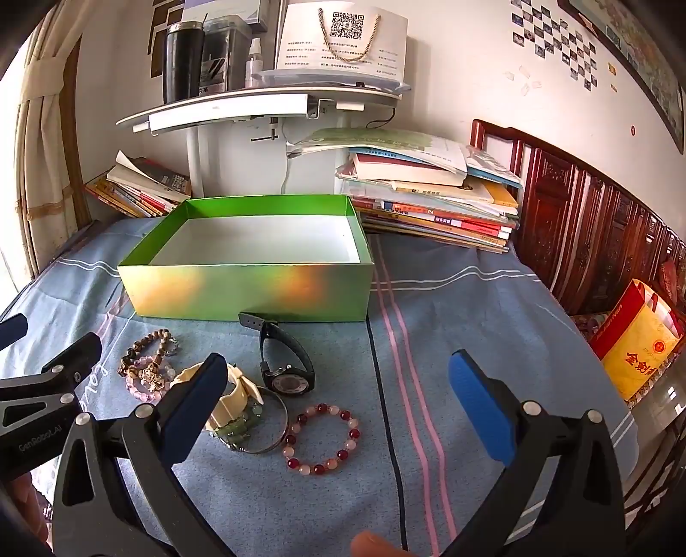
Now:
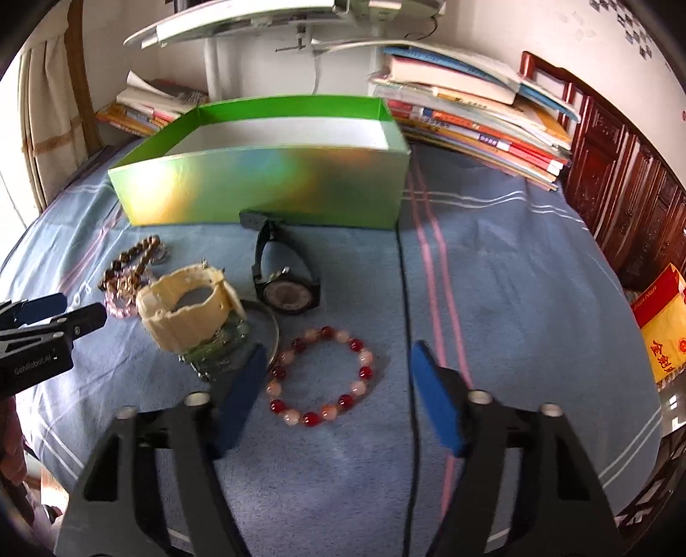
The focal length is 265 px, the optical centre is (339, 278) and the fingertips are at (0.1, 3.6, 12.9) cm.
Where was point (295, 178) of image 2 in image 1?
[284, 289]
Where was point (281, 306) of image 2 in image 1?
[284, 391]
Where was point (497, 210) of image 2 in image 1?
[451, 288]
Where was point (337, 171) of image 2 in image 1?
[317, 282]
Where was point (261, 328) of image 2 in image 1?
[272, 408]
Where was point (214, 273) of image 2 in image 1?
[232, 369]
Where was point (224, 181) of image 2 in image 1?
[224, 289]
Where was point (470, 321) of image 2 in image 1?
[431, 387]
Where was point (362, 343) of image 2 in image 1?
[349, 413]
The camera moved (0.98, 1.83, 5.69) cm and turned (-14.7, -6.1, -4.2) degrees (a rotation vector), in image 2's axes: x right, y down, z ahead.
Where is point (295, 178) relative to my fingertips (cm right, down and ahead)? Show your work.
Same point in image 1: (284, 289)
Lens distortion: too large to triangulate
Depth by eye ≈ 18.2 cm
Right of the camera ≈ -3.2 cm
Down from the camera ≈ -7.3 cm
From the fingertips = (right, down, depth) - fingertips = (-3.2, -7.3, 18.2) - (0.1, 3.6, 12.9) = (-3.3, -10.9, 5.3) cm
Between the fingers? no
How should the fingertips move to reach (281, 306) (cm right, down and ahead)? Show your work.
Same point in image 1: (284, 391)
Lens distortion: too large to triangulate
Depth by eye ≈ 15.9 cm
Right of the camera = (x - centre x) * depth / focal length = (281 - 339) * 15.9 / 265 = -3.5 cm
Down from the camera = (y - centre y) * depth / focal length = (306 - 278) * 15.9 / 265 = 1.7 cm
From the fingertips = (right, down, depth) - fingertips = (-3.5, 1.7, 15.9) - (0.1, 3.6, 12.9) = (-3.6, -1.9, 3.0) cm
Between the fingers? no
